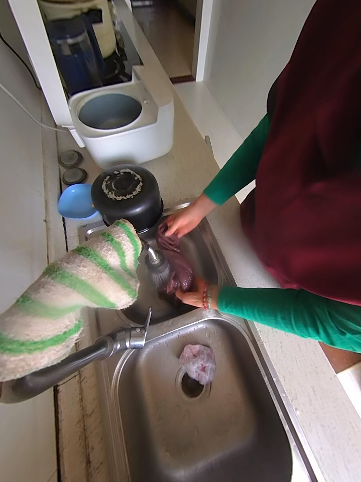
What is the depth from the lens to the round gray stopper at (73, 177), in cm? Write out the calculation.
Opposite edges: (62, 179), (87, 173)
Physical span across the view ≈ 9.4 cm
Span in the image = sqrt((87 - 62)^2 + (179 - 173)^2) = 26 px
Focal length ≈ 160 px
Depth = focal length * physical span / span in the image = 160 * 9.4 / 26 = 57.8 cm
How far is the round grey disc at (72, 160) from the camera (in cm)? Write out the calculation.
Opposite edges: (58, 159), (83, 159)
Physical span across the view ≈ 9.3 cm
Span in the image = 83 - 58 = 25 px
Depth = focal length * physical span / span in the image = 160 * 9.3 / 25 = 59.5 cm
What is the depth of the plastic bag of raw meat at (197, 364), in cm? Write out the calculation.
Opposite edges: (200, 344), (201, 384)
Physical span across the view ≈ 12.8 cm
Span in the image = sqrt((201 - 200)^2 + (384 - 344)^2) = 40 px
Depth = focal length * physical span / span in the image = 160 * 12.8 / 40 = 51.2 cm
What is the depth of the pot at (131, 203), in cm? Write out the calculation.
Opposite edges: (91, 200), (162, 200)
Physical span across the view ≈ 21.4 cm
Span in the image = 162 - 91 = 71 px
Depth = focal length * physical span / span in the image = 160 * 21.4 / 71 = 48.2 cm
